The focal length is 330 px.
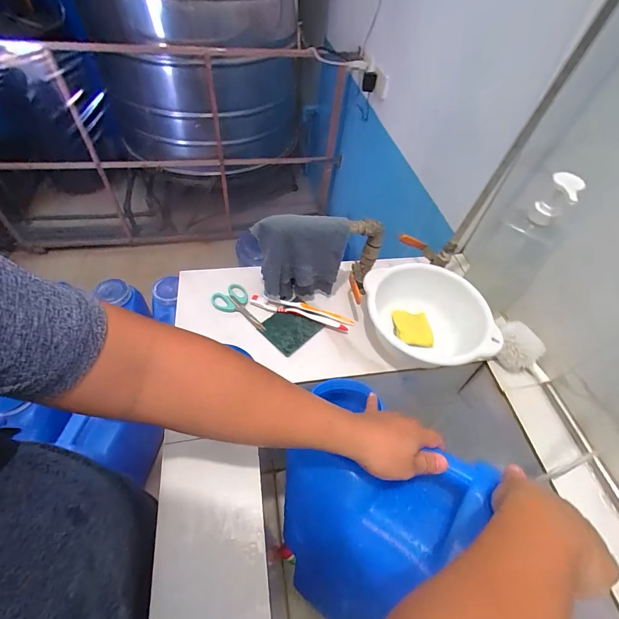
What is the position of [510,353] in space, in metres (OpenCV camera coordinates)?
(0.340, 0.075, 0.555)

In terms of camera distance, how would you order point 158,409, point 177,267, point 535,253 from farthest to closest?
1. point 177,267
2. point 535,253
3. point 158,409

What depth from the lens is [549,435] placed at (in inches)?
20.76

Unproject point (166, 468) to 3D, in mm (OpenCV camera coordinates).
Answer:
(-190, 212, 438)

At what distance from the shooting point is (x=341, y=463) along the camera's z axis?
1.426ft

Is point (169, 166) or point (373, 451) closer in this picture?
point (373, 451)

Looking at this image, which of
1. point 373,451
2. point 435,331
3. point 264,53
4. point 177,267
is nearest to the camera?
point 373,451

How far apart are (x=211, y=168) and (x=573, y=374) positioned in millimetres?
1678

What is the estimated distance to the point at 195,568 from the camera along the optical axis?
1.319 ft

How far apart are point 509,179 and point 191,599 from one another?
0.788 metres

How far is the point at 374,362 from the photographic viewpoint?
0.580 meters

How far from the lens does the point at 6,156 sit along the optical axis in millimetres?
1516

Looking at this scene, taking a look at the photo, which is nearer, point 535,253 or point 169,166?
point 535,253

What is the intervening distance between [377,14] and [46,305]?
58.50 inches

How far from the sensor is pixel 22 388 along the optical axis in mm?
226

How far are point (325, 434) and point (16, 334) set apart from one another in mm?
265

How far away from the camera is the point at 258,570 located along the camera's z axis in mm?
409

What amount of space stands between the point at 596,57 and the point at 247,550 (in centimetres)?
74.9

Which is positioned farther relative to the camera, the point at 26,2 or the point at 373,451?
the point at 26,2

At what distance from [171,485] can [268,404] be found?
8.91 inches

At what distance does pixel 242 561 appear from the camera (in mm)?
412

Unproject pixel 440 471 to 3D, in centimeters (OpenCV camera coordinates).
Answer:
(15.7, 19.4, 39.2)

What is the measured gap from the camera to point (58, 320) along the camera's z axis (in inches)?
9.25
